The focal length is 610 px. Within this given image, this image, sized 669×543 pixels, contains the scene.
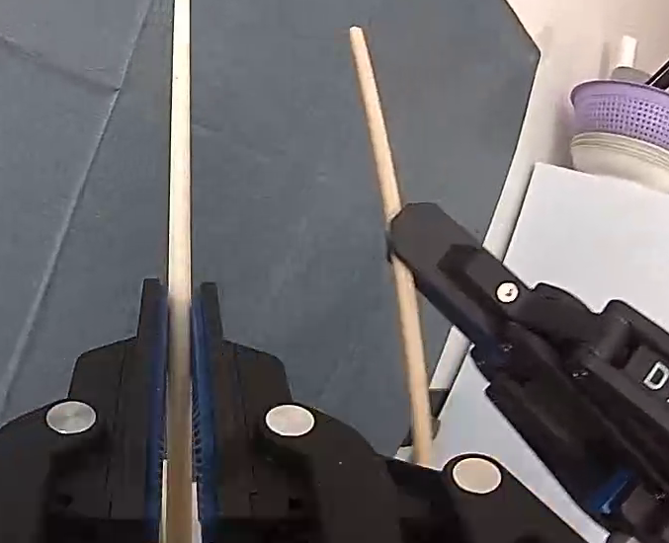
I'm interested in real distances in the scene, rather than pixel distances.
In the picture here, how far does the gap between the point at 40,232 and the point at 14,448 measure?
31.1cm

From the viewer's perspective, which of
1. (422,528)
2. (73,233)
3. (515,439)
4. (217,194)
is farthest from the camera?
(515,439)

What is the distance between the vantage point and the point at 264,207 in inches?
19.01

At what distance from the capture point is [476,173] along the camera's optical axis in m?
0.747

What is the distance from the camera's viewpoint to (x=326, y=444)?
0.268 ft

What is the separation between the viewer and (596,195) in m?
0.811

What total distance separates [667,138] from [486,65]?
0.300m

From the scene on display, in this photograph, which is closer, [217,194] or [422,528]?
[422,528]

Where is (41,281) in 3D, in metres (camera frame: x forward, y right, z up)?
(0.357, -0.185, -0.011)

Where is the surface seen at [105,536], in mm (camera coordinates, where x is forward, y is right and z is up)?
(70, -27, -36)

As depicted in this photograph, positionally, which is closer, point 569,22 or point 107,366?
point 107,366

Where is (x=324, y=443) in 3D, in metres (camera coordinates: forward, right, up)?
(0.082, 0.000, -0.024)

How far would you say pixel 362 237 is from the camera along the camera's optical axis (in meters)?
0.598

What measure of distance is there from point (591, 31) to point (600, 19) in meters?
0.059

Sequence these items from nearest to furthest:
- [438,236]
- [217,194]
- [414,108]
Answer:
[438,236] < [217,194] < [414,108]

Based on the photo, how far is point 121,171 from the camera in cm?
37.3

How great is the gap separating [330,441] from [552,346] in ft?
0.290

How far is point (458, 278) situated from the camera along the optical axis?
0.548 ft

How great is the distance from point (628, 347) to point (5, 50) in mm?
328

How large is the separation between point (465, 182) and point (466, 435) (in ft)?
1.220

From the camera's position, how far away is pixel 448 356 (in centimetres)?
86.1

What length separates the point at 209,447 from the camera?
82mm

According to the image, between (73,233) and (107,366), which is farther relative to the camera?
(73,233)
